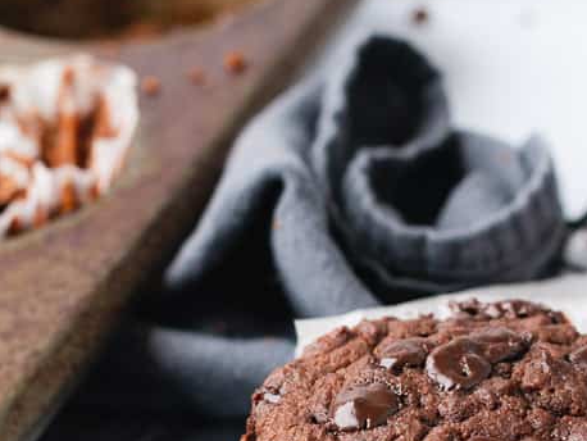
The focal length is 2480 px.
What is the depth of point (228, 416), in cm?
50.2
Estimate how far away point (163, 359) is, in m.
0.497
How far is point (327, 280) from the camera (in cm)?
49.9
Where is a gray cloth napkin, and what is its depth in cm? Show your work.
Position in the image: (331, 232)
Edges: (85, 390), (538, 140)
Size in the image = √((538 - 85)² + (390 - 140)²) = 517 px
True size ≈ 10.8 cm
Distance from the camera = focal length · true size / size in the image = 2480 · 10.8 / 517 = 51.8 cm
